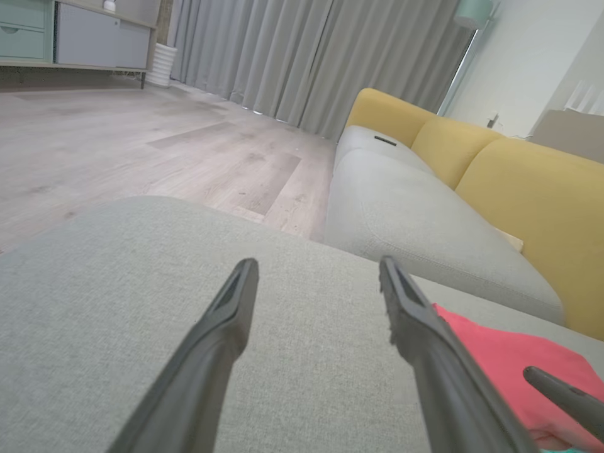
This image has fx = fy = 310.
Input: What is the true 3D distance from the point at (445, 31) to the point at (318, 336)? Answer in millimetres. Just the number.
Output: 3903
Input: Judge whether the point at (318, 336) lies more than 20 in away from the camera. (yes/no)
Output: No
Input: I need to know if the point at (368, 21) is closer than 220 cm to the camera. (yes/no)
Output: No
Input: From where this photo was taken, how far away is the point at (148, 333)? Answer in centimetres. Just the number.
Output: 23.3
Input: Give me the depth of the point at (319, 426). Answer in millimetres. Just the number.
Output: 204
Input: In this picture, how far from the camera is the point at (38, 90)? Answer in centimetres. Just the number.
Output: 178.5
